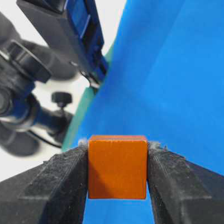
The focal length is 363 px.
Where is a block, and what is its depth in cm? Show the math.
Position in the image: (118, 166)
Opposite edges: (88, 167), (147, 167)
Size in the image = 147 - 88 = 59 px
Physical size ≈ 2.3 cm
Distance from the camera = focal length · physical size / size in the image = 363 · 2.3 / 59 = 14.2 cm
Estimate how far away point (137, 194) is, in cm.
14.1
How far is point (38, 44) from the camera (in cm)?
126.9
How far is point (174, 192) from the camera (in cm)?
10.2
